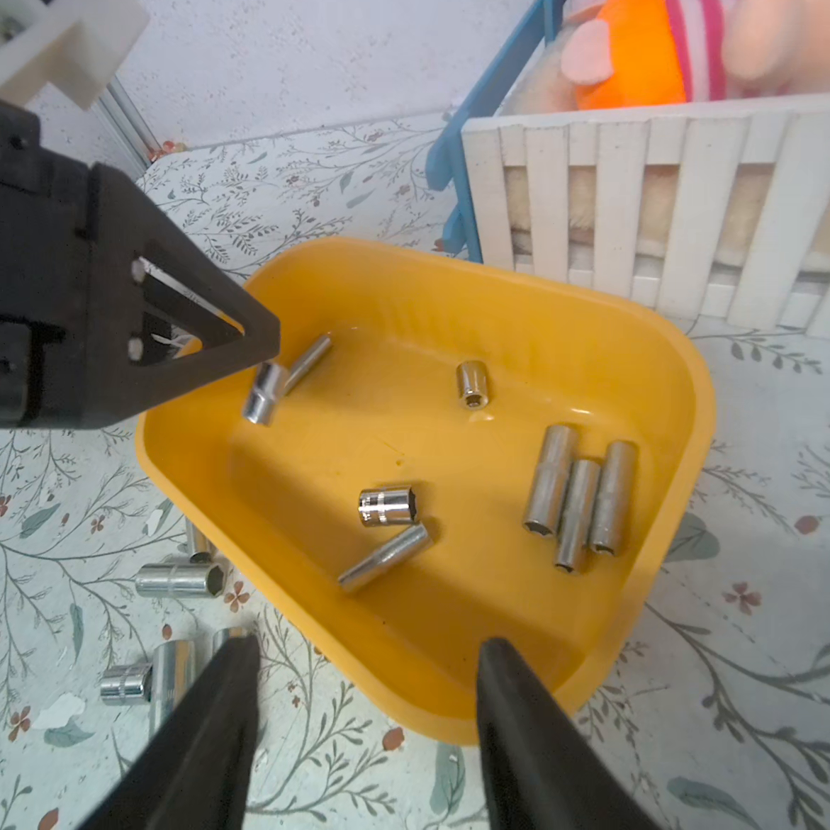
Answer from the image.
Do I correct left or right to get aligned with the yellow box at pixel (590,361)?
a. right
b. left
a. right
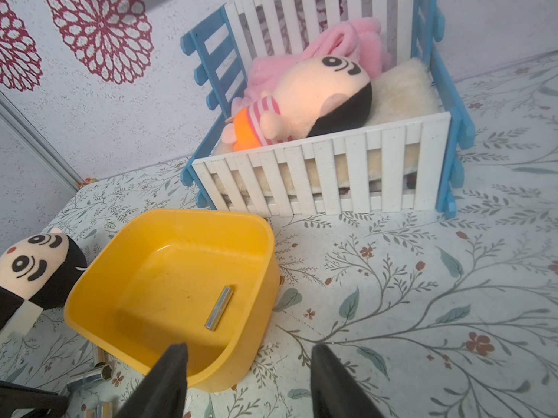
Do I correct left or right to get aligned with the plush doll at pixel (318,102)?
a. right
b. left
a. right
